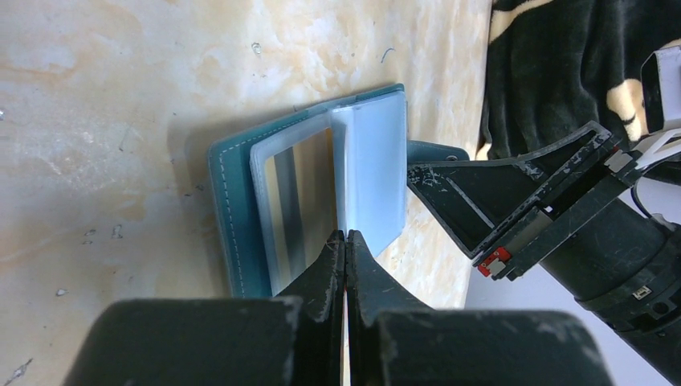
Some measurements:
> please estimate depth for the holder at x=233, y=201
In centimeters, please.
Approx. 12.4 cm.
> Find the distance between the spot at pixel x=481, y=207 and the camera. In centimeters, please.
Approx. 21.9 cm.
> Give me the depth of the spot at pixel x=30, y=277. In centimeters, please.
Approx. 8.2 cm.
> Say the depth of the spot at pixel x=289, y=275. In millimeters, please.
Approx. 157 mm.
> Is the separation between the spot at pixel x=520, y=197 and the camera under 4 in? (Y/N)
N.
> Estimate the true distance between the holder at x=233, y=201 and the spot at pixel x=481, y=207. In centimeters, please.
Approx. 15.8 cm.
